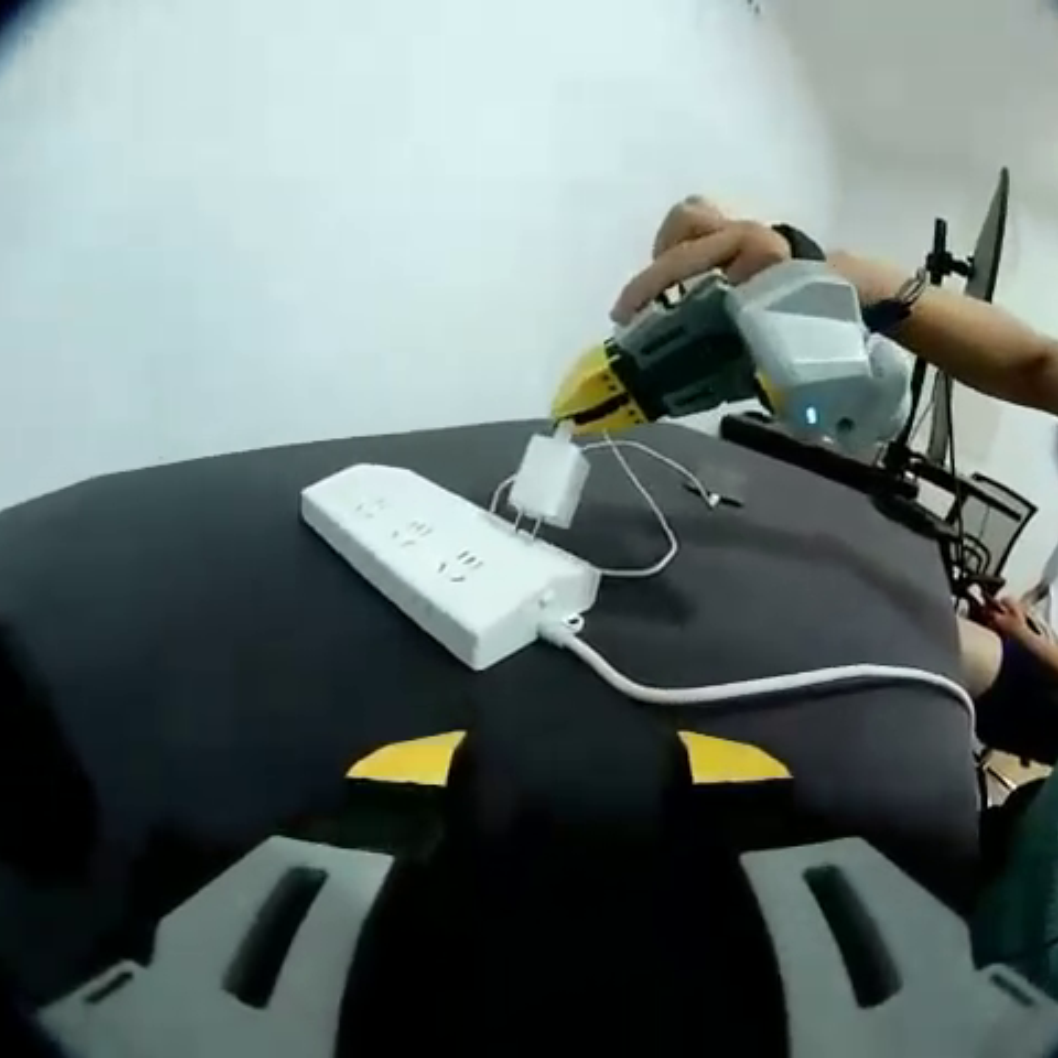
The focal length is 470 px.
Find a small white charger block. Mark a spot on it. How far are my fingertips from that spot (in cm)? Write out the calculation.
Where the fingertips would meet: pixel (551, 711), depth ≈ 12.4 cm
Small white charger block: pixel (554, 472), depth ≈ 27.6 cm
Ahead = object depth - fingertip depth = 27.6 - 12.4 = 15.2 cm
Right of the fingertips ≈ -0.1 cm
Down from the fingertips ≈ -8.5 cm
Total distance = sqrt(ahead^2 + right^2 + down^2) = sqrt(15.2^2 + (-0.1)^2 + (-8.5)^2) = 17.4 cm
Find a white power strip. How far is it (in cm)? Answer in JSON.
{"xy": [479, 585], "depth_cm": 23.4}
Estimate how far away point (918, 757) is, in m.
0.185
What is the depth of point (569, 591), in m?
0.261
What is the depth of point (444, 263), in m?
0.540
